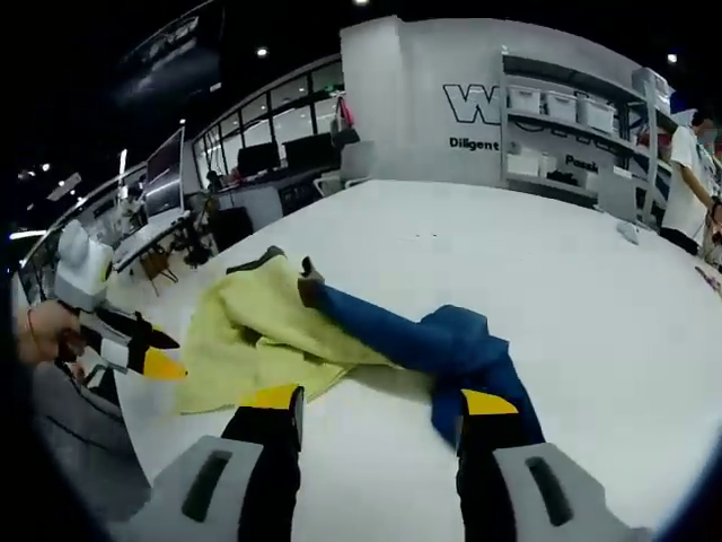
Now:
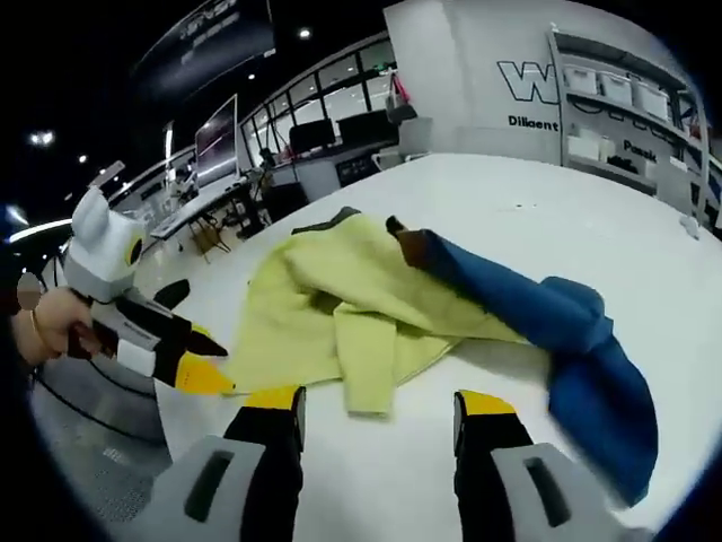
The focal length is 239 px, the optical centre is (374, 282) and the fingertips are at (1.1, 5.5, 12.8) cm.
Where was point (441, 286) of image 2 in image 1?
[332, 323]
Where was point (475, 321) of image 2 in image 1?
[362, 351]
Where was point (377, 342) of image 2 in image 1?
[288, 370]
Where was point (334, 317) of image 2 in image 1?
[256, 349]
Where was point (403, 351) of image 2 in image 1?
[308, 376]
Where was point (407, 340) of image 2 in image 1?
[312, 367]
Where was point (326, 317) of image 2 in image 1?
[251, 349]
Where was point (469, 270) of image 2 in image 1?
[351, 311]
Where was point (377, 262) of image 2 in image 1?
[288, 302]
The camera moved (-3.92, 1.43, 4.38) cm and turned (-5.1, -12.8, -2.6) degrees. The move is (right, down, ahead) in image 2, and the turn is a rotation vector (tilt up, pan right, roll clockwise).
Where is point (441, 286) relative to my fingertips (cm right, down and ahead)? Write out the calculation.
In image 1: (332, 323)
Lens distortion: small
Corrected for the turn = (332, 323) rotated by (5.1, 12.8, 2.6) degrees = (385, 300)
Disparity in x = 385 - 441 = -56 px
Pixels from centre = 385 - 374 = 11 px
Depth = (focal length * move right - pixels from centre * move ahead) / disparity = (239 * (-3.92) - 11 * 4.38) / (-56) = (-936.88 - 48.18) / (-56) = -985.06 / (-56) = 17.6 cm
Right of the camera ~ 5.1 cm
Down from the camera ~ 0.3 cm
From the fingertips = (right, down, depth) - fingertips = (5.1, 0.3, 17.6) - (1.1, 5.5, 12.8) = (4.0, -5.2, 4.8) cm
If I closed now, would that point be between the fingertips? no
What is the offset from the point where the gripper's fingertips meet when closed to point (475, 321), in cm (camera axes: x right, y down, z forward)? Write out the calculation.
In image 1: (362, 351)
Lens distortion: too large to triangulate
Estimated depth ~ 16.2 cm
Right of the camera ~ 7.4 cm
Down from the camera ~ 2.8 cm
From the fingertips = (right, down, depth) - fingertips = (7.4, 2.8, 16.2) - (1.1, 5.5, 12.8) = (6.3, -2.7, 3.4) cm
If I closed now, would that point be between the fingertips? no
